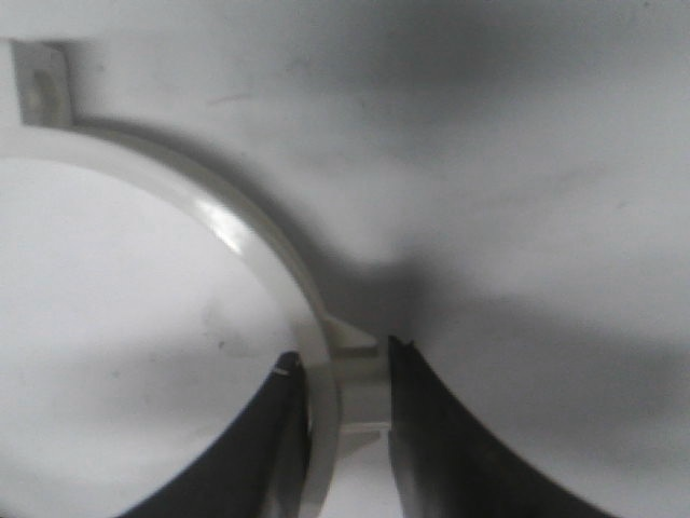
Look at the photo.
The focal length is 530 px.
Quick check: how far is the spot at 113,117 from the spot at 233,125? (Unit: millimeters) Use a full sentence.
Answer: From the spot at 113,117 to the spot at 233,125 it is 26 mm.
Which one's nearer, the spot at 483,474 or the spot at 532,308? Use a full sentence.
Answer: Measured from the camera, the closer of the spot at 483,474 and the spot at 532,308 is the spot at 483,474.
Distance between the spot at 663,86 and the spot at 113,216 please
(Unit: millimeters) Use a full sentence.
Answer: Going straight from the spot at 663,86 to the spot at 113,216 covers 129 mm.
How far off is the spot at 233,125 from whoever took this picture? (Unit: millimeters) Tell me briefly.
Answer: The depth at the spot at 233,125 is 120 mm.
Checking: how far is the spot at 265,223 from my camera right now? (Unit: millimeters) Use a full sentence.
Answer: Looking through the camera, the spot at 265,223 is about 119 mm away.
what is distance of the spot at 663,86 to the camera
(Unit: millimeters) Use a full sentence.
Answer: Relative to the camera, the spot at 663,86 sits at a depth of 121 mm.
